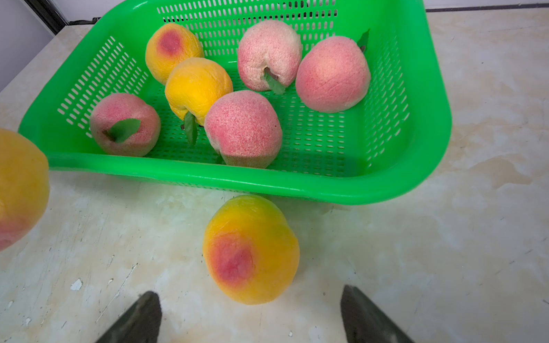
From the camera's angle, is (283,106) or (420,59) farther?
(283,106)

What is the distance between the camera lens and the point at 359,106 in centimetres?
28.1

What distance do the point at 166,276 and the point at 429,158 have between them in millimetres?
238

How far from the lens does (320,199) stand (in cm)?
14.6

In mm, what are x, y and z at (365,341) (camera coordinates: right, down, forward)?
(29, 52, 80)

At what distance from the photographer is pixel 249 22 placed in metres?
0.309

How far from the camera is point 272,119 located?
0.221 meters

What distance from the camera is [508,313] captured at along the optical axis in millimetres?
187

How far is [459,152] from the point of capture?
0.249 metres

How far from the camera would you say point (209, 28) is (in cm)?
31.9

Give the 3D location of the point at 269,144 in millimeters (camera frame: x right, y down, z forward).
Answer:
(-6, -24, 215)

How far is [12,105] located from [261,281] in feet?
1.915

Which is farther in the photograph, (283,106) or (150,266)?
(283,106)

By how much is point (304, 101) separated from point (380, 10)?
11.3 cm

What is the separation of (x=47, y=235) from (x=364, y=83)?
1.319 ft

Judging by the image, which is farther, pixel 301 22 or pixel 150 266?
pixel 301 22

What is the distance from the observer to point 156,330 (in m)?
0.085

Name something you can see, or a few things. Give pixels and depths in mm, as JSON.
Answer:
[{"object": "basket", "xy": [429, 132], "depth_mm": 158}]
